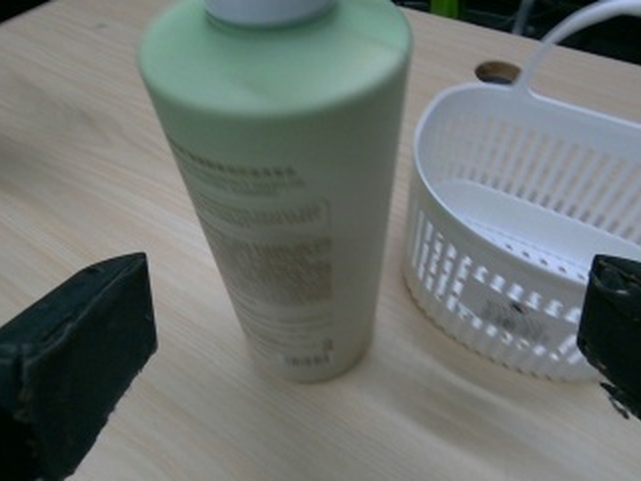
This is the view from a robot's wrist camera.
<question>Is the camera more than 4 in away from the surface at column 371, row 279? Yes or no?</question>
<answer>Yes.</answer>
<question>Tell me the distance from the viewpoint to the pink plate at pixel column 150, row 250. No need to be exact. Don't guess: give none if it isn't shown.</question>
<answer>none</answer>
